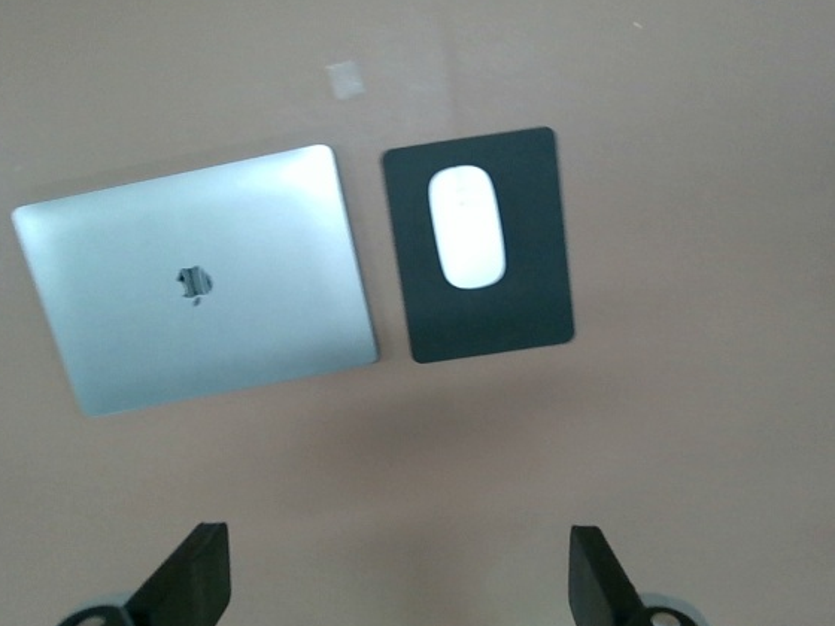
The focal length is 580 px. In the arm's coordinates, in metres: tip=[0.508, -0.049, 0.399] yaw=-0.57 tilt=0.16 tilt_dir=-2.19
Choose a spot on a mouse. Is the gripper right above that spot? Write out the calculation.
Mouse: pixel (464, 206)
Where the gripper would land: (428, 284)
Gap right in the picture ≈ 0.035 m
Gap up in the picture ≈ 0.073 m
Picture right, in the arm's axes = (cos(yaw), sin(yaw)) = (cos(-0.57), sin(-0.57)) = (0.842, -0.540)
Picture up, in the arm's axes = (-sin(yaw), cos(yaw)) = (0.540, 0.842)
Move = gap right × picture right + gap up × picture up = 0.035 × (0.842, -0.540) + 0.073 × (0.540, 0.842) = (0.069, 0.043) m
New position = tip + move = (0.508, -0.049) + (0.069, 0.043) = (0.577, -0.006) m
Length of the move = √(0.069² + 0.043²) = 0.081 m
Lined up (within 0.02 m)? 0.081 ≥ 0.02, so no
